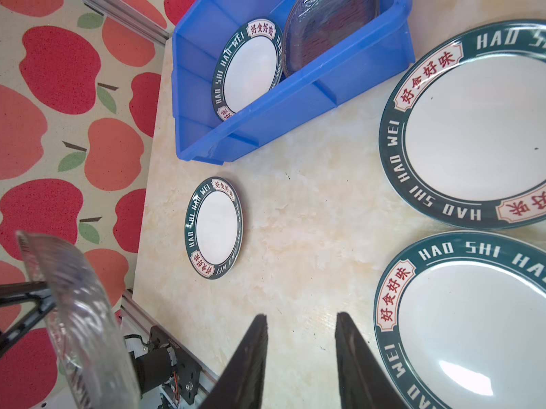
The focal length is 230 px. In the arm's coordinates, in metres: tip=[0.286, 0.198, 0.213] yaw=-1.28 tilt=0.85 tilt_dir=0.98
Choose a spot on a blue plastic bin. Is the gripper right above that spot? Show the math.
Blue plastic bin: pixel (343, 80)
Going straight down, the gripper lands at: (399, 269)
Offset right in the image ≈ -0.040 m
Offset up in the image ≈ 0.200 m
Image right, in the arm's axes = (cos(yaw), sin(yaw)) = (cos(-1.28), sin(-1.28)) = (0.287, -0.958)
Image up, in the arm's axes = (-sin(yaw), cos(yaw)) = (0.958, 0.287)
Move = offset right · image right + offset up · image up = -0.040 · (0.287, -0.958) + 0.200 · (0.958, 0.287) = (0.180, 0.096) m
Target = tip + move = (0.286, 0.198) + (0.180, 0.096) = (0.466, 0.294) m
Distance to move = √(0.180² + 0.096²) = 0.204 m
Lined up (within 0.02 m)? 0.204 ≥ 0.02, so no
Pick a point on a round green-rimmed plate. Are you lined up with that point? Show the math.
Round green-rimmed plate: pixel (213, 215)
Going straight down, the gripper lands at: (399, 269)
Offset right in the image ≈ -0.343 m
Offset up in the image ≈ 0.070 m
Image right, in the arm's axes = (cos(yaw), sin(yaw)) = (cos(-1.28), sin(-1.28)) = (0.287, -0.958)
Image up, in the arm's axes = (-sin(yaw), cos(yaw)) = (0.958, 0.287)
Move = offset right · image right + offset up · image up = -0.343 · (0.287, -0.958) + 0.070 · (0.958, 0.287) = (-0.031, 0.349) m
Target = tip + move = (0.286, 0.198) + (-0.031, 0.349) = (0.255, 0.547) m
Distance to move = √((-0.031)² + 0.349²) = 0.350 m
Lined up (within 0.02 m)? 0.350 ≥ 0.02, so no
